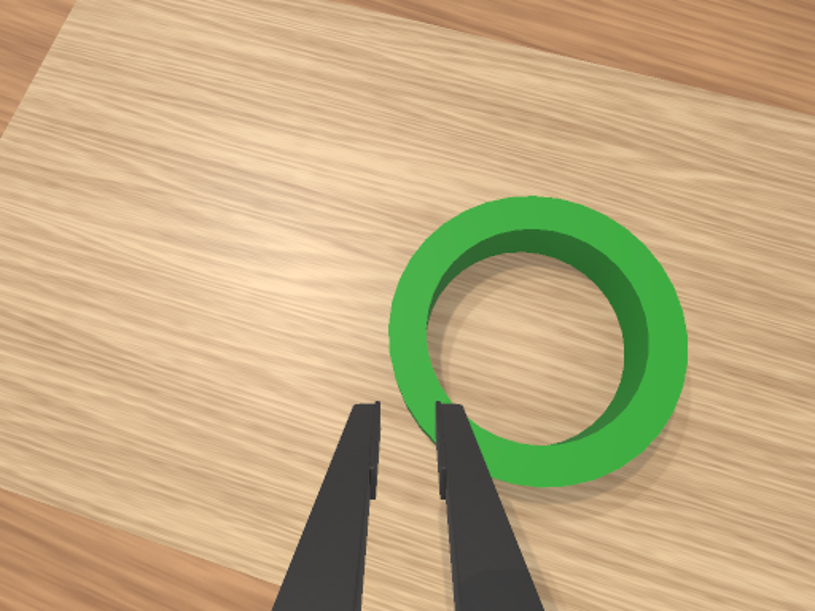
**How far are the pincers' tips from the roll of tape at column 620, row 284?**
The Euclidean distance from the gripper fingertips to the roll of tape at column 620, row 284 is 11.5 cm.

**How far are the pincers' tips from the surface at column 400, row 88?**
The Euclidean distance from the gripper fingertips to the surface at column 400, row 88 is 17.2 cm.

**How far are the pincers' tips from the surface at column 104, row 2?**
The Euclidean distance from the gripper fingertips to the surface at column 104, row 2 is 25.9 cm.

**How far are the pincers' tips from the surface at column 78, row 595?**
The Euclidean distance from the gripper fingertips to the surface at column 78, row 595 is 15.8 cm.

